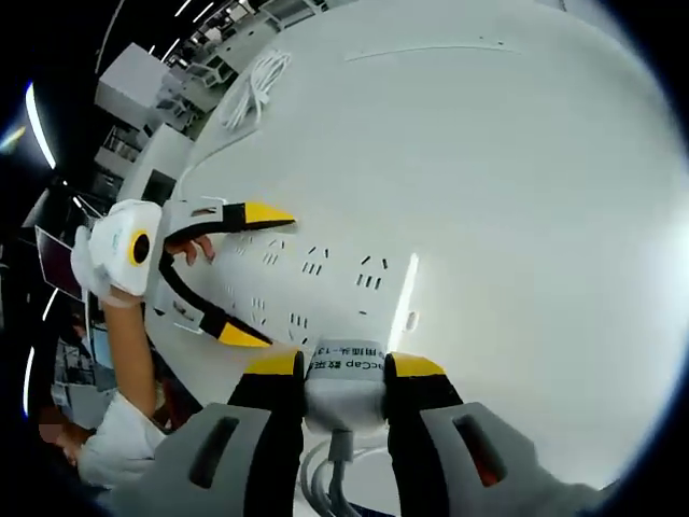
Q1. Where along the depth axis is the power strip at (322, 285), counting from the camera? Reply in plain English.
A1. Depth: 0.16 m.

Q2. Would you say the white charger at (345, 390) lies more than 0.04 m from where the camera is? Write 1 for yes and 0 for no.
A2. 1

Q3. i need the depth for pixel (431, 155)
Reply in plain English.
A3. I'd estimate 0.18 m.

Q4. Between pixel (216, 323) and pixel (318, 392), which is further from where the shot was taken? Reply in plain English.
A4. Pixel (216, 323), by depth.

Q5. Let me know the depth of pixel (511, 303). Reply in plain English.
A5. 0.13 m.

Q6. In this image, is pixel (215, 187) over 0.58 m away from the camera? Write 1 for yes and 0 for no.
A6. 0

